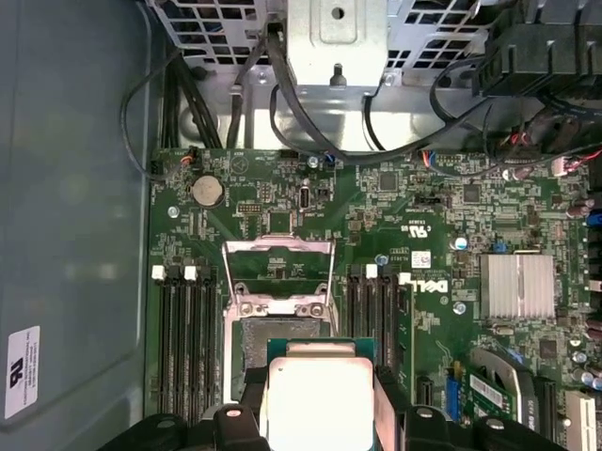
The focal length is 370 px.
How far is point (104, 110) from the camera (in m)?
0.20
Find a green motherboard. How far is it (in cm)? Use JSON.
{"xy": [406, 223], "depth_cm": 25.5}
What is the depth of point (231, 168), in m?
0.26
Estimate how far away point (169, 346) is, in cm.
24.7
